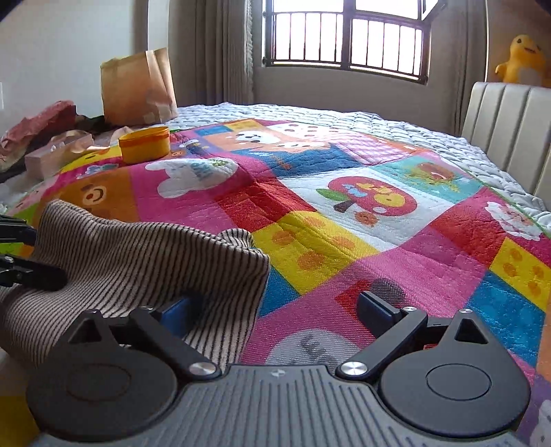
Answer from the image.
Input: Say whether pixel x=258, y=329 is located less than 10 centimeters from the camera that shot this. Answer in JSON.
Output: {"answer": false}
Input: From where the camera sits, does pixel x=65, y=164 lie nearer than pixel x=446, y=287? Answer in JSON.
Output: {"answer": false}
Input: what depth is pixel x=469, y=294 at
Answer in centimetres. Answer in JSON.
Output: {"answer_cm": 18.7}
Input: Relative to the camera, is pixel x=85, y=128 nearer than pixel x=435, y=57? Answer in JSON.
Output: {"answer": true}
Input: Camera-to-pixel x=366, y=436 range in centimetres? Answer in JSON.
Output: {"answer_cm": 3.5}
